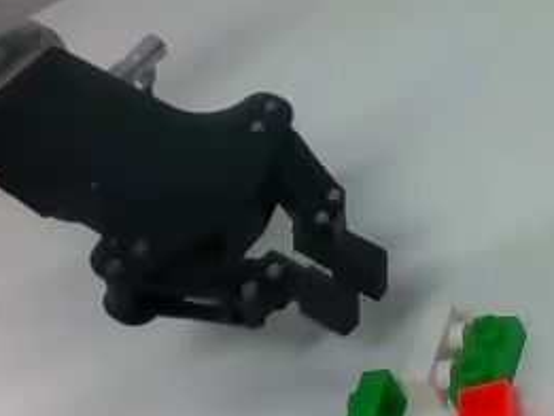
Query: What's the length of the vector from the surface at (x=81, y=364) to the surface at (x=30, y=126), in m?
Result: It comes to 0.127 meters.
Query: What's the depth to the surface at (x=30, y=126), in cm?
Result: The camera is 40.9 centimeters from the surface at (x=30, y=126).
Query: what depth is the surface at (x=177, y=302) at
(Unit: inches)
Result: Estimated at 16.6 inches.
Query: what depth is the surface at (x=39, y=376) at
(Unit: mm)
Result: It's 510 millimeters away.
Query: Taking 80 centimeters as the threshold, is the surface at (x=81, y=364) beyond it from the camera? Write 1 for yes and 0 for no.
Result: 0
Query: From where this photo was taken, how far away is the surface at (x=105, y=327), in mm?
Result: Around 515 millimeters.
